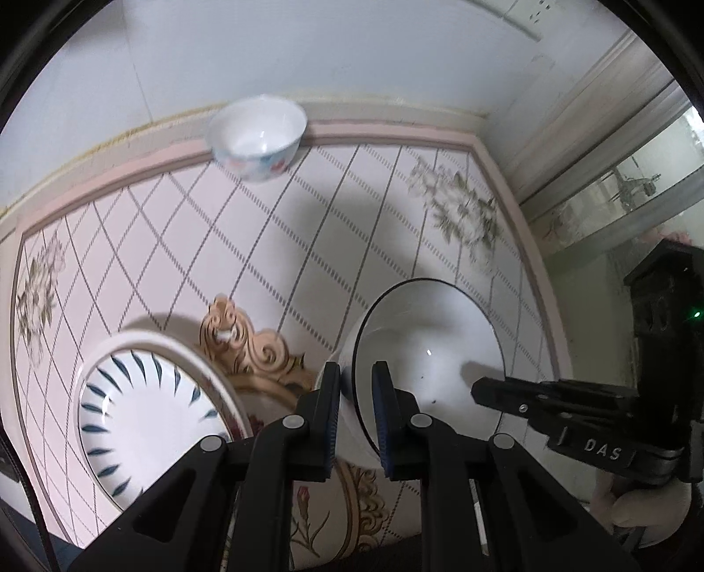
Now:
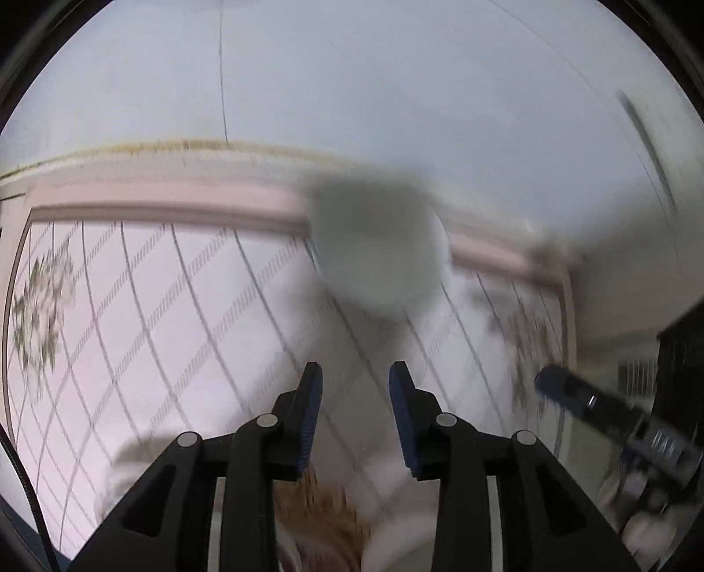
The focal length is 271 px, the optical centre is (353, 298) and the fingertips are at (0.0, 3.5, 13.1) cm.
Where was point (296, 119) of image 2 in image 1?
[189, 88]
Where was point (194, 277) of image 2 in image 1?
[145, 207]
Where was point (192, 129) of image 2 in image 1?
[129, 123]
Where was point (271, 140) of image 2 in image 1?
[182, 109]
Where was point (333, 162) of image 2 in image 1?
[222, 105]
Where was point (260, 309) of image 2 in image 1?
[189, 207]
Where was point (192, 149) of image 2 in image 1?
[132, 134]
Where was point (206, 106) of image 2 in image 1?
[134, 105]
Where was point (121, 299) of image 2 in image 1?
[97, 243]
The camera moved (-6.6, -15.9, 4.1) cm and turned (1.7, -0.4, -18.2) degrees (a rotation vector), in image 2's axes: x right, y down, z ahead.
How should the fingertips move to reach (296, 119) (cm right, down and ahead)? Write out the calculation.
In image 1: (189, 88)
Lens distortion: too large to triangulate
Estimated depth ≈ 17.2 cm
Right of the camera ≈ -4.4 cm
Down from the camera ≈ -13.8 cm
Offset = (right, down, depth) - fingertips = (-4.4, -13.8, 17.2) - (0.0, 3.5, 13.1) = (-4.4, -17.3, 4.1) cm
Would closing now pinch that exact spot? no
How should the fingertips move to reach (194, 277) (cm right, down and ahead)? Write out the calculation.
In image 1: (145, 207)
Lens distortion: too large to triangulate
Estimated depth ≈ 20.9 cm
Right of the camera ≈ -14.0 cm
Down from the camera ≈ -1.8 cm
Offset = (right, down, depth) - fingertips = (-14.0, -1.8, 20.9) - (0.0, 3.5, 13.1) = (-14.0, -5.3, 7.8) cm
Would closing now pinch that exact spot? no
